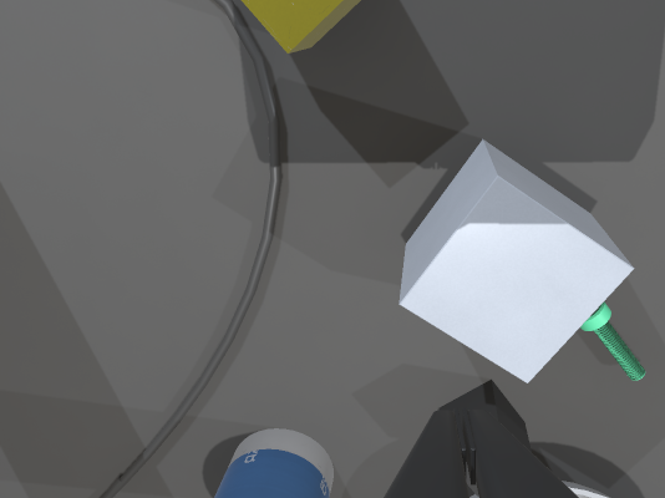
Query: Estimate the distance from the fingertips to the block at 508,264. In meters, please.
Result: 0.090 meters
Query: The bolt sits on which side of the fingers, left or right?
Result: right
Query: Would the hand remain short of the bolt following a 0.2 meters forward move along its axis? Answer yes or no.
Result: no
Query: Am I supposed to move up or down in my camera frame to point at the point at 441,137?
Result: up
